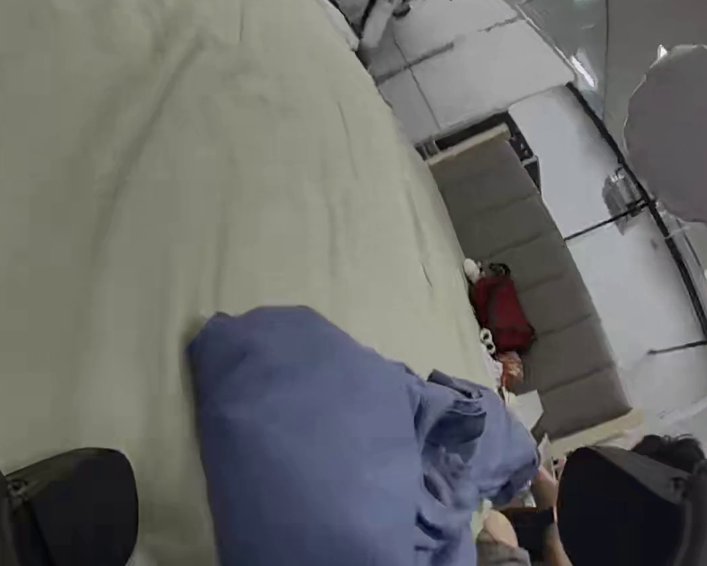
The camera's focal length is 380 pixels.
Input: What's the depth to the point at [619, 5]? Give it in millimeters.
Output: 4785 millimeters.
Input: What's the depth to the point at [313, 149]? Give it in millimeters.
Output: 321 millimeters.
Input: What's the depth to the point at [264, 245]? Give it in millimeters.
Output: 194 millimeters.
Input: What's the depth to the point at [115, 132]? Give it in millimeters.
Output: 120 millimeters.
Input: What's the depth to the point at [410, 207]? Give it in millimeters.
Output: 669 millimeters.
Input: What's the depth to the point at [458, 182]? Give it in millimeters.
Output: 1393 millimeters.
